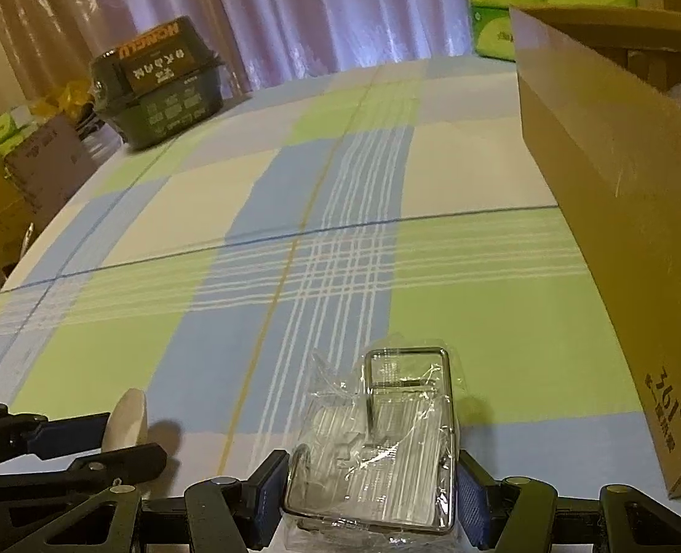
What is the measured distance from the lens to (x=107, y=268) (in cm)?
40.4

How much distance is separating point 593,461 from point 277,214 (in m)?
0.302

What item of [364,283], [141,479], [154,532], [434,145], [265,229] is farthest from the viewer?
[434,145]

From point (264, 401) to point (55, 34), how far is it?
6.366 ft

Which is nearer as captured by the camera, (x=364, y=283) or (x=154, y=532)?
(x=154, y=532)

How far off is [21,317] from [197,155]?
0.953 ft

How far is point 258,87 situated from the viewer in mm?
1517

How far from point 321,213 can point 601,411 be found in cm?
25.5

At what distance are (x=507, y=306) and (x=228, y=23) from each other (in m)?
1.503

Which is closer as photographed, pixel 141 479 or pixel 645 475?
pixel 645 475

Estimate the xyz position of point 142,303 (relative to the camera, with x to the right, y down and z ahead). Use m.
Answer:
(-0.155, 0.017, 0.339)

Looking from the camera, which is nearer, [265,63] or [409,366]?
[409,366]

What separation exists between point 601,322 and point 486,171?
18.1cm

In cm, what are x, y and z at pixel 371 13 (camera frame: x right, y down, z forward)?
(8.8, -88.4, 135.5)

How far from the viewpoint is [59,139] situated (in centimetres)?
120.3

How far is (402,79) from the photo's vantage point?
1.984 ft

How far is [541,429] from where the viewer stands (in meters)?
0.179

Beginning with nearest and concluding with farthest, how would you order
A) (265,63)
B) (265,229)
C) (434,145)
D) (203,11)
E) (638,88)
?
1. (638,88)
2. (265,229)
3. (434,145)
4. (203,11)
5. (265,63)

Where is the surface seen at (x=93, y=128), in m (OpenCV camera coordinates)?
(-0.846, -0.537, 1.372)

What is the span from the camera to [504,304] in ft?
0.797

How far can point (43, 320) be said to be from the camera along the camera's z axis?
37.1cm

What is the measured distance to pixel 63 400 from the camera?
0.276 meters

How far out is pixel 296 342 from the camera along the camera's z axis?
260 millimetres
